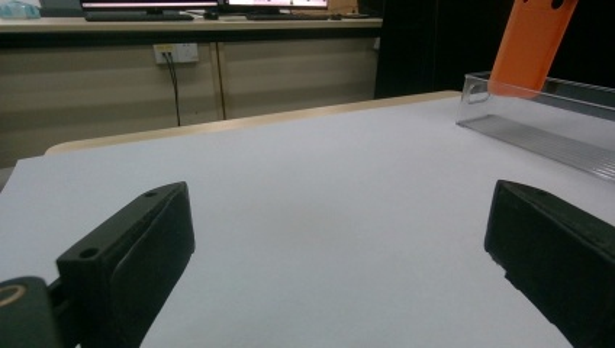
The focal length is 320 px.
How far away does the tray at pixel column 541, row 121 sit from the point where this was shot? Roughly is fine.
around 37 cm
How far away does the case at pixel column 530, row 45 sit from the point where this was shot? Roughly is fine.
around 40 cm
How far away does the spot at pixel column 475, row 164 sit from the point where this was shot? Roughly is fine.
around 36 cm
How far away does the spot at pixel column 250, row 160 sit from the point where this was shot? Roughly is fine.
around 35 cm
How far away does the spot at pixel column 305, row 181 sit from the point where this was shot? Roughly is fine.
around 32 cm
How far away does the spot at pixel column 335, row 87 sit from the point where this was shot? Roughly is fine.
around 180 cm
